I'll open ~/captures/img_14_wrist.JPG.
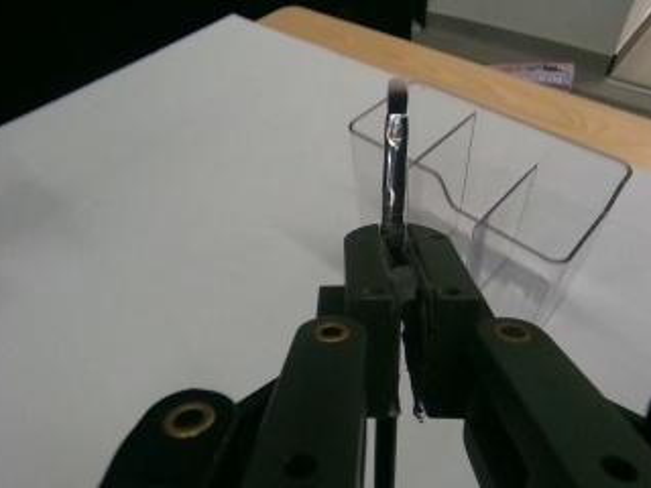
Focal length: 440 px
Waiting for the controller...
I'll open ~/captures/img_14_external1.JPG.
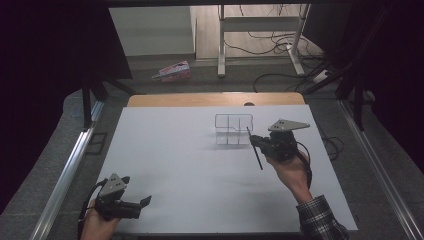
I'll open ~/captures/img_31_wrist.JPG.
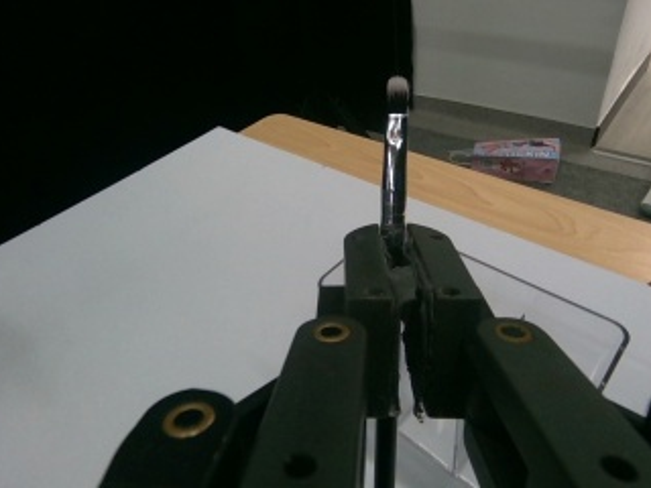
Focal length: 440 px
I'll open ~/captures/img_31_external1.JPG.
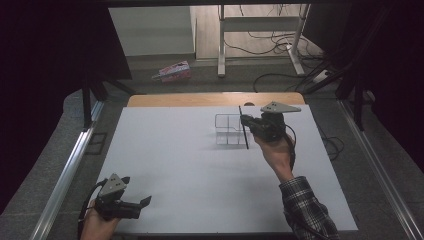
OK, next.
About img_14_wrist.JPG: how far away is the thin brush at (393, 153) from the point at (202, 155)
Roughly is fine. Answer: approx. 13 inches
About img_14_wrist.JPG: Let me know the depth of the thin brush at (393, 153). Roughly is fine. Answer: approx. 4 inches
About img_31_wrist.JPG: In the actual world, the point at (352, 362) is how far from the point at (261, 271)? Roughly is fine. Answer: approx. 13 inches
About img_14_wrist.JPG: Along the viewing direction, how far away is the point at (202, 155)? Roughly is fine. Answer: approx. 16 inches
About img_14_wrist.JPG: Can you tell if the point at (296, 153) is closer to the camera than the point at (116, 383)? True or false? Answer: false
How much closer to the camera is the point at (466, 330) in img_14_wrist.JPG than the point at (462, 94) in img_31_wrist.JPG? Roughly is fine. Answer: 66 inches
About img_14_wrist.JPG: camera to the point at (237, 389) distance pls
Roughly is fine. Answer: approx. 10 inches
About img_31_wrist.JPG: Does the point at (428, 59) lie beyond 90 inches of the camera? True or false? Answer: false
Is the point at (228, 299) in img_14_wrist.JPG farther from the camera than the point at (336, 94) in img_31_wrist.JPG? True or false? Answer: false
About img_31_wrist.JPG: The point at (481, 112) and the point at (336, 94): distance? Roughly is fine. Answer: approx. 24 inches
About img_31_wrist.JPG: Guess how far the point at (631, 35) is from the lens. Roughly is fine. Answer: approx. 57 inches
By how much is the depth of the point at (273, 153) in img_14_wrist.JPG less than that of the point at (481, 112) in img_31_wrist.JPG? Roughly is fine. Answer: 53 inches
